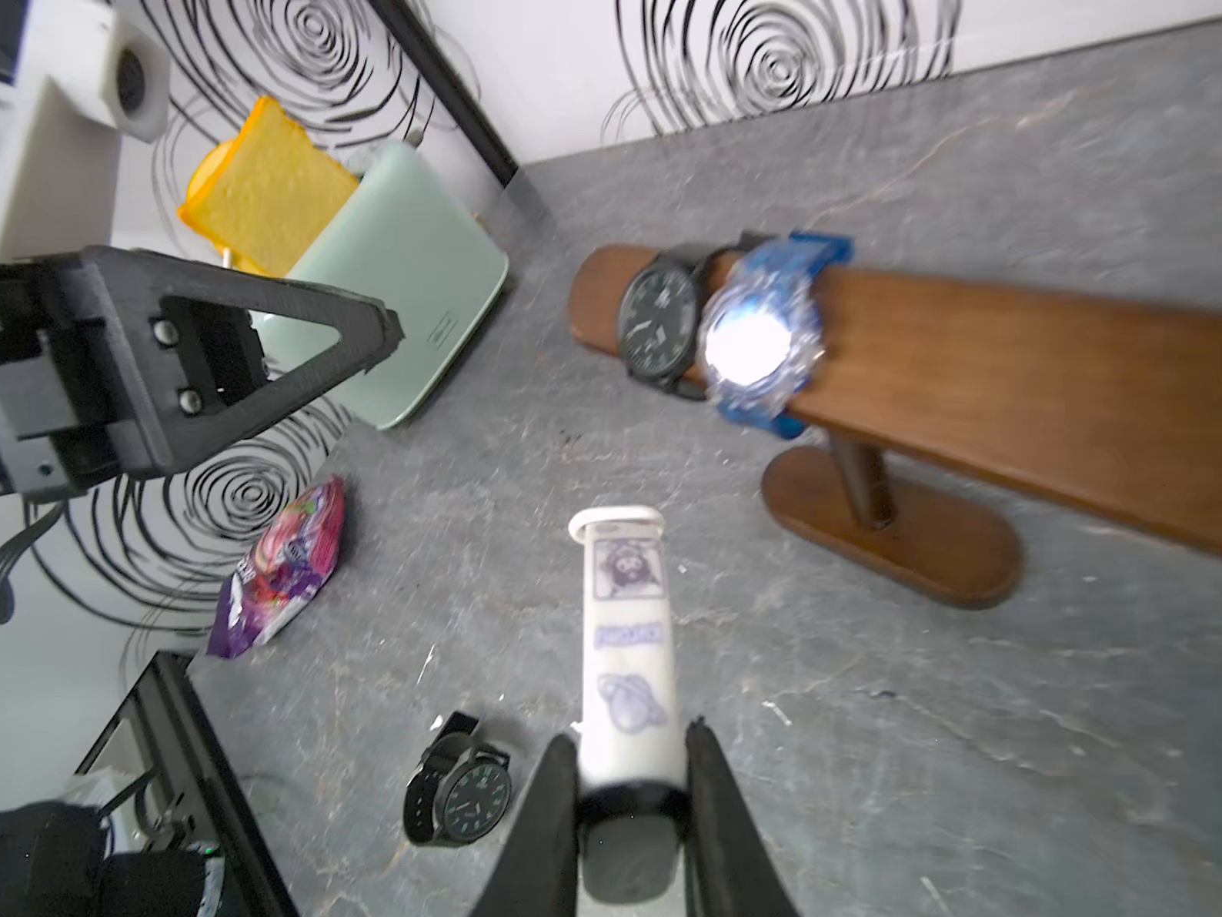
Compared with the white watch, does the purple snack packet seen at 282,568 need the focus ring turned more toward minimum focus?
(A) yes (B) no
B
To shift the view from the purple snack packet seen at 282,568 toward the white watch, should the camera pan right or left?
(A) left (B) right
B
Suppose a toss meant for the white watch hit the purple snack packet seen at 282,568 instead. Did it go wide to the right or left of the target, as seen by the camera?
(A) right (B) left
B
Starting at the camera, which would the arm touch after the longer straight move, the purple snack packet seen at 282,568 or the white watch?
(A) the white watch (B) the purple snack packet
B
